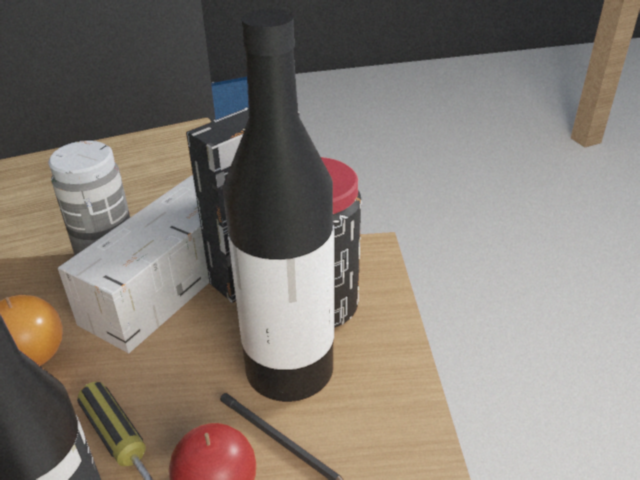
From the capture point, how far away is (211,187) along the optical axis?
0.554 metres

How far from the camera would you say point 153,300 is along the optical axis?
1.915 feet

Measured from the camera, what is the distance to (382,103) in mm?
2743

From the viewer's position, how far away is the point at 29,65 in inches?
31.49

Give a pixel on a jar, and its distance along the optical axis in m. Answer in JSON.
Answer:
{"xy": [88, 192], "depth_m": 0.589}

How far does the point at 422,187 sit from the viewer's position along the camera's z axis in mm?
2233

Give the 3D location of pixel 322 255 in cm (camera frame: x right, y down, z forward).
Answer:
(0.2, 1.1, 45.8)

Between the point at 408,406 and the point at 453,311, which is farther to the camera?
the point at 453,311

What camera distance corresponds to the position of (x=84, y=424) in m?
0.519

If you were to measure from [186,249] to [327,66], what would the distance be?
2.541m

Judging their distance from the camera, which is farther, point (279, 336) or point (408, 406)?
point (408, 406)

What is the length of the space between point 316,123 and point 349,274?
6.906ft

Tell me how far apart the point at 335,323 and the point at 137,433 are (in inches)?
7.56

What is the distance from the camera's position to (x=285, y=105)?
40.0 centimetres

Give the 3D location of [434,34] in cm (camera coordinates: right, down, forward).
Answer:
(53.0, -95.1, 302.7)

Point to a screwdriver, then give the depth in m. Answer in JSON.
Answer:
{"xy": [113, 426], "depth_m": 0.489}

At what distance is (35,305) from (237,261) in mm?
203

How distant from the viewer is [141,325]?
0.580m

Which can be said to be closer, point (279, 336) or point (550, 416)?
point (279, 336)
